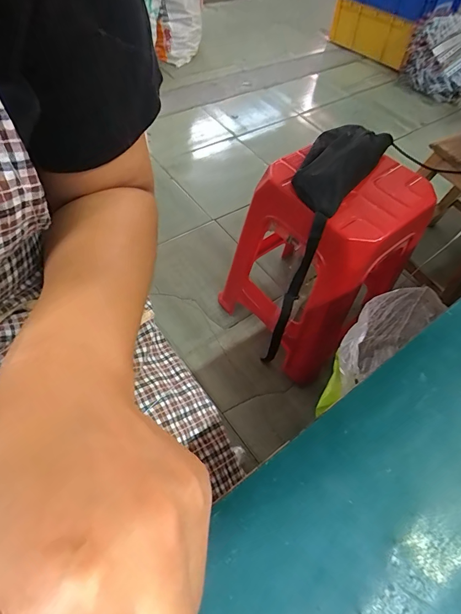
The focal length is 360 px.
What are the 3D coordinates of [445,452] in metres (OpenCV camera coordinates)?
(0.126, 0.085, 0.209)

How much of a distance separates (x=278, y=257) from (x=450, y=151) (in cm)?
54.7

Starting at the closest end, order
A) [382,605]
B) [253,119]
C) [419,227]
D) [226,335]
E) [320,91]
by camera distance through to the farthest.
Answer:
[382,605] < [419,227] < [226,335] < [253,119] < [320,91]

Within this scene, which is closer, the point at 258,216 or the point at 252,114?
the point at 258,216

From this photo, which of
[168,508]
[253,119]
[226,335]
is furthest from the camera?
[253,119]

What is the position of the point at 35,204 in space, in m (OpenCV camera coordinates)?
(-0.096, -0.051, 0.176)

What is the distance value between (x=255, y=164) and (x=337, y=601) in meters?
1.575

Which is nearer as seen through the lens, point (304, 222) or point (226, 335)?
point (304, 222)

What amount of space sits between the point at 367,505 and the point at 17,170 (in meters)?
0.236

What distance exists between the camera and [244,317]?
3.492 ft

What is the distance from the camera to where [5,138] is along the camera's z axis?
5.68 inches

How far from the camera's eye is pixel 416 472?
7.90 inches

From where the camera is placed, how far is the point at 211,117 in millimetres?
1653

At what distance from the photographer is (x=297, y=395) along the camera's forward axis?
967 mm

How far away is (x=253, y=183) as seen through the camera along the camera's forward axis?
1546 mm

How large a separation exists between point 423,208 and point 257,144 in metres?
1.034

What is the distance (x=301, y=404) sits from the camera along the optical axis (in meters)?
0.950

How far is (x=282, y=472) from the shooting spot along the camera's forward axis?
19.4 cm

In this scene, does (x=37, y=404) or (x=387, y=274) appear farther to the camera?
(x=387, y=274)

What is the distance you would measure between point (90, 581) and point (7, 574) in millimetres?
23

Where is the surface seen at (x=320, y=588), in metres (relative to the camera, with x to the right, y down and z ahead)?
(0.042, 0.132, 0.167)

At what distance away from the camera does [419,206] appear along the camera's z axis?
73.8 cm

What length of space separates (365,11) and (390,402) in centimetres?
224.6
